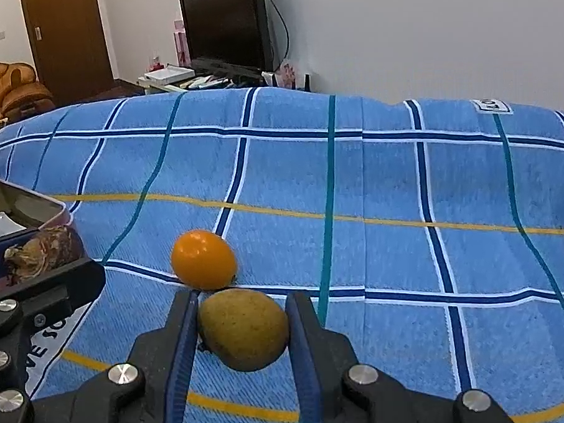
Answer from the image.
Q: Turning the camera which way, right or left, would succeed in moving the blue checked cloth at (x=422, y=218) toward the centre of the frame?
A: Right
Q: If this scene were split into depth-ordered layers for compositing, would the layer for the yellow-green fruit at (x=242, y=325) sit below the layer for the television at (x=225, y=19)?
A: No
